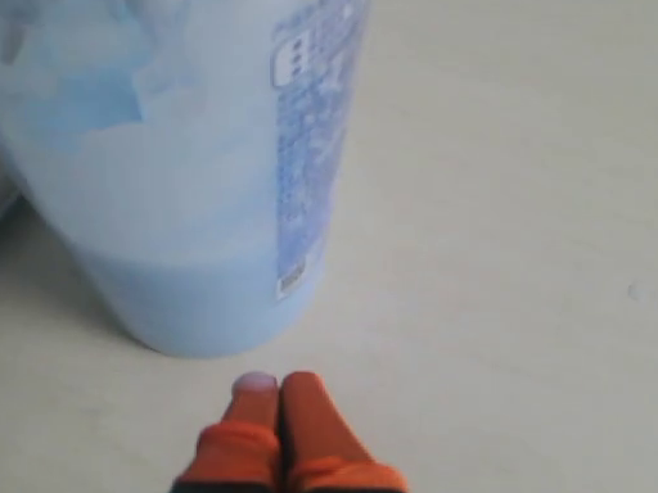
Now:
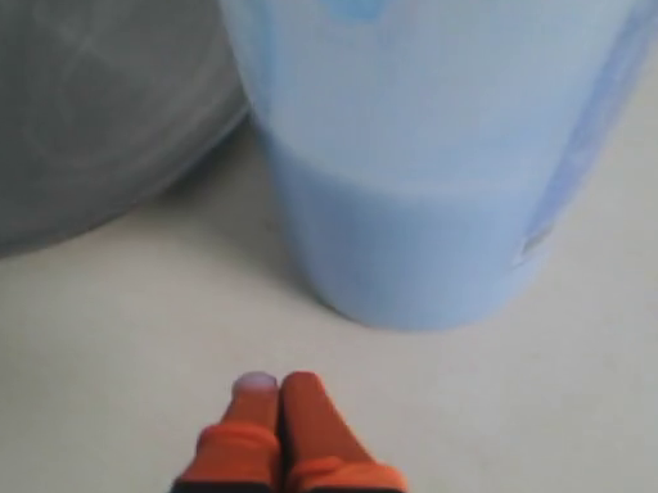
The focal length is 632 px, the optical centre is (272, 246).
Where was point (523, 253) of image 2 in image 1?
[287, 288]
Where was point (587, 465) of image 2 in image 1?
hidden
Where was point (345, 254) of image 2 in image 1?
[133, 306]
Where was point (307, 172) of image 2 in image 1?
[78, 249]
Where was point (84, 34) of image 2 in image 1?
out of view
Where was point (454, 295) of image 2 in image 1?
[237, 327]
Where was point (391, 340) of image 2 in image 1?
[197, 368]
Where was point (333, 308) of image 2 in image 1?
[144, 344]
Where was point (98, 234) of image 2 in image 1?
out of view
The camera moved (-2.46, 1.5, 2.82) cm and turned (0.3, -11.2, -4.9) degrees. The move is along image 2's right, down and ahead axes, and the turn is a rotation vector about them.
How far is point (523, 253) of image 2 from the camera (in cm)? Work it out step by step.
Same point in image 1: (287, 288)
Lens distortion: small
Without the rotation = (287, 288) rotated by (-0.3, 11.2, 4.9) degrees = (409, 299)
Shift in x = 409 − 523 = -114 px
Pixels from centre = 409 − 272 = 137 px
Depth = (focal length × move right − pixels from centre × move ahead) ÷ shift = (632 × (-2.46) − 137 × 2.82) ÷ (-114) = (-1554.72 − 386.34) ÷ (-114) = -1941.06 ÷ (-114) = 17.0 cm
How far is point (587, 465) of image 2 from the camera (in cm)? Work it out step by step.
Same point in image 1: hidden, so can't triangulate
Depth ≈ 18.2 cm
